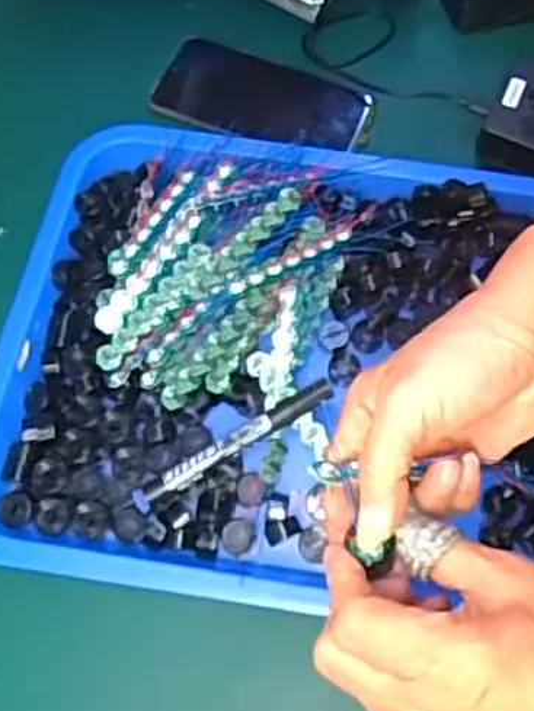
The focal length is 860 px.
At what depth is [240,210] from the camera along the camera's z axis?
566 millimetres

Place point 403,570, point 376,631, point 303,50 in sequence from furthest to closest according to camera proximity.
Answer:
point 303,50 → point 403,570 → point 376,631

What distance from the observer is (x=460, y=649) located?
0.307 m

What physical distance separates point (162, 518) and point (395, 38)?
41.3 centimetres

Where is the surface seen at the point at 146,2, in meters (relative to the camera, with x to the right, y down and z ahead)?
(-0.103, -0.300, 0.711)

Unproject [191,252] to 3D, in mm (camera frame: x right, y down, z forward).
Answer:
(-47, -67, 555)

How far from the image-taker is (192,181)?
0.590 metres

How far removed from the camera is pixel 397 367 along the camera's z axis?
0.356 meters

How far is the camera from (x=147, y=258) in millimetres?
566

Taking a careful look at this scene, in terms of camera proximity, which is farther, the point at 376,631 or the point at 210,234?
the point at 210,234

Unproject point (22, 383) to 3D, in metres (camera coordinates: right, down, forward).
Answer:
(-0.152, 0.014, 0.574)

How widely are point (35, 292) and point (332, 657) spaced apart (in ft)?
1.129

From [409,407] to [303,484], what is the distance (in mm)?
213

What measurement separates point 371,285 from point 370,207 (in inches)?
2.43

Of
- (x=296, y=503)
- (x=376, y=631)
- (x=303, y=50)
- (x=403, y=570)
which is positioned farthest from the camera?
(x=303, y=50)

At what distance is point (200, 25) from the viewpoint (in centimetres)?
67.9

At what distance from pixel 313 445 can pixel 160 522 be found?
0.101m

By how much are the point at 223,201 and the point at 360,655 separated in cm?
32.2

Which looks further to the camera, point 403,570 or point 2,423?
point 2,423

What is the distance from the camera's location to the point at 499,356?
34.4 centimetres

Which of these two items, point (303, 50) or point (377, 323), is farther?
point (303, 50)

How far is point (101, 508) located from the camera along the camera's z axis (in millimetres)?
550

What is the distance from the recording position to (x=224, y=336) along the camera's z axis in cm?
55.5
